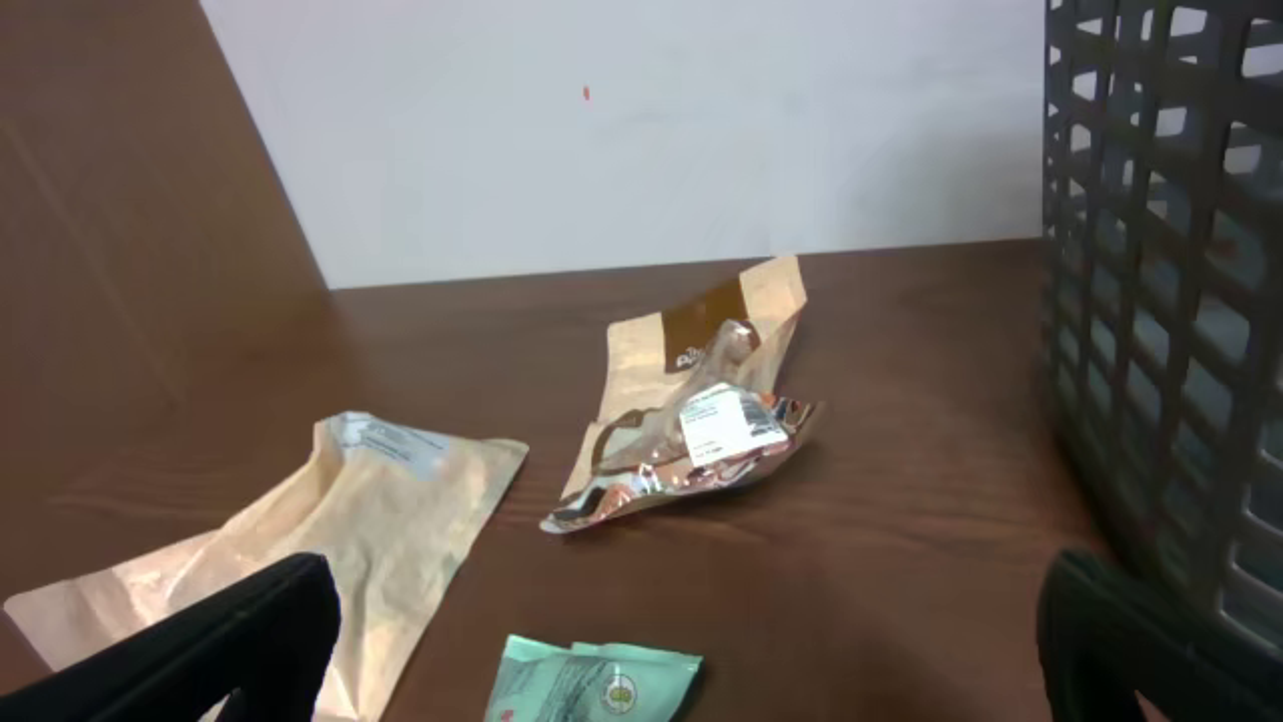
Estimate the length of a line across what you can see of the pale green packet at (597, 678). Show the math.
True span ≈ 7.5 cm
Edge pixels: (498, 678), (692, 678)
Span in pixels = 692 - 498 = 194 px
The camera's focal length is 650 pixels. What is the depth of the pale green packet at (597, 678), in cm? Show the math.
Depth = focal length · true span / span in pixels = 650 · 7.5 / 194 = 25.1 cm
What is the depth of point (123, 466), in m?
0.490
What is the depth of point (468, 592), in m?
0.329
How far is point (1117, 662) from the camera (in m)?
0.072
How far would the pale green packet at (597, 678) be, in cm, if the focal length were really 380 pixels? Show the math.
Depth = focal length · true span / span in pixels = 380 · 7.5 / 194 = 14.7 cm
